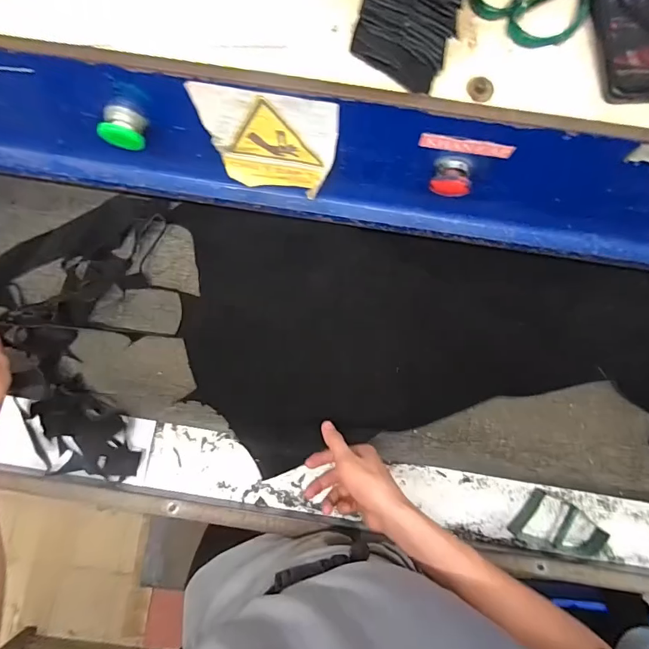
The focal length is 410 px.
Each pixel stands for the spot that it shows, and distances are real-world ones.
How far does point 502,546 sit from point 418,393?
241 mm

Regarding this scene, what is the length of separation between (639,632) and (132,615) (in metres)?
1.580

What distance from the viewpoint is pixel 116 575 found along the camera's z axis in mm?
1607

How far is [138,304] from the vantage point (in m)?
0.601

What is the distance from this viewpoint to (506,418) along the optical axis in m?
0.569

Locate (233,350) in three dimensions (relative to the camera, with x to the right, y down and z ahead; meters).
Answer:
(-0.123, 0.035, 0.569)

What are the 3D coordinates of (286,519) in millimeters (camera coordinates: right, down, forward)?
(-50, 265, 576)

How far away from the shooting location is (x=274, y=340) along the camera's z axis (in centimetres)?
57.2

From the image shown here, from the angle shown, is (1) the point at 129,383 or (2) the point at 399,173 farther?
(1) the point at 129,383

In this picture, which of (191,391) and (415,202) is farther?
(191,391)

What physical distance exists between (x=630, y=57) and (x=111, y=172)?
554mm

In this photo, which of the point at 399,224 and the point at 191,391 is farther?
the point at 191,391

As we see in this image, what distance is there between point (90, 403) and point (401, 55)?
562 millimetres

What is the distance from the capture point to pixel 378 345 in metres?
0.569

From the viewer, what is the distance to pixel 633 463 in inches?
22.09

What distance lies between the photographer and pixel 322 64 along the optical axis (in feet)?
1.086

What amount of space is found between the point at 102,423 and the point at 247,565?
0.268 metres

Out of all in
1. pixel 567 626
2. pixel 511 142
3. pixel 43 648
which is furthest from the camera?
pixel 43 648

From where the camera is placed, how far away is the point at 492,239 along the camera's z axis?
0.504 meters

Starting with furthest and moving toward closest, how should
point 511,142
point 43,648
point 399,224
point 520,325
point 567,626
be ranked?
1. point 43,648
2. point 520,325
3. point 399,224
4. point 567,626
5. point 511,142

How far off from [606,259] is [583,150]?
0.702ft

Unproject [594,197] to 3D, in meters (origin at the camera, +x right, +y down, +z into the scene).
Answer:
(0.279, -0.132, 0.406)

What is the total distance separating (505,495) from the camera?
0.586 meters
